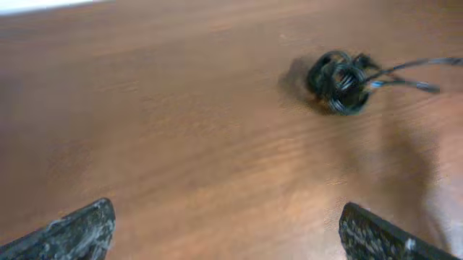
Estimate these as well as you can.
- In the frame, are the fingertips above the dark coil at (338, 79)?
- no
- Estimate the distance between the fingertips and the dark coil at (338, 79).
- 0.334 m
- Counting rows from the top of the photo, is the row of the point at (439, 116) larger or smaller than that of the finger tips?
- smaller
